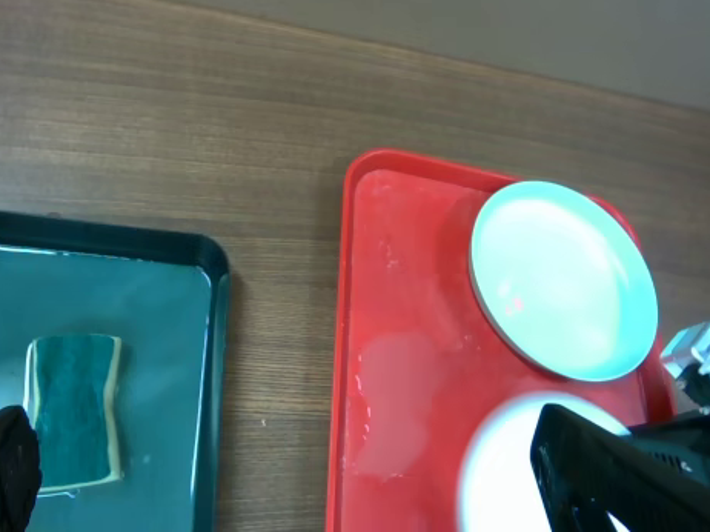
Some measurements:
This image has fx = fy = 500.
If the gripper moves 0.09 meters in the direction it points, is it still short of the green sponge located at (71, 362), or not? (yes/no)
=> yes
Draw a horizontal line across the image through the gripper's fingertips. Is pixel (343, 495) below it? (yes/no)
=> Yes.
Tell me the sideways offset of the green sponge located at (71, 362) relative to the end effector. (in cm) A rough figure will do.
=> Laterally, the green sponge located at (71, 362) lies away from the gripper tips by 13 centimeters left.
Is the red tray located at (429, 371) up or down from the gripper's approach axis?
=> In the gripper frame, the vertical direction toward the red tray located at (429, 371) is down.
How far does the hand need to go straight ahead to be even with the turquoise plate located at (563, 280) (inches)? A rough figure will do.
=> The turquoise plate located at (563, 280) lies ahead of the gripper tips, along the gripper axis, by 13 inches.
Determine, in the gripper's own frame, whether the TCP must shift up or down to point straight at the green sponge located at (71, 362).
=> To aim directly at the green sponge located at (71, 362), the end effector must shift, in its own frame, down.
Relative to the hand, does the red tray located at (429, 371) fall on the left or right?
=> For alignment with the red tray located at (429, 371), the direction of travel is right.
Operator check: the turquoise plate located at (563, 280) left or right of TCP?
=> Aligning the TCP with the turquoise plate located at (563, 280) requires a shift to the right.
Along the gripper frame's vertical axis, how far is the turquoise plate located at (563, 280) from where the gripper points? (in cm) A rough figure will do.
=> For the arm to point straight at the turquoise plate located at (563, 280), its up/down shift in gripper coordinates is 14 centimeters down.
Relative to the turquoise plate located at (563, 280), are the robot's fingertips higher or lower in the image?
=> The robot's fingertips are lower in the image.
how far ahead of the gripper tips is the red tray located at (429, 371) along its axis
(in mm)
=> The forward distance from the fingertips along the gripper's axis to the red tray located at (429, 371) is 238 millimeters.
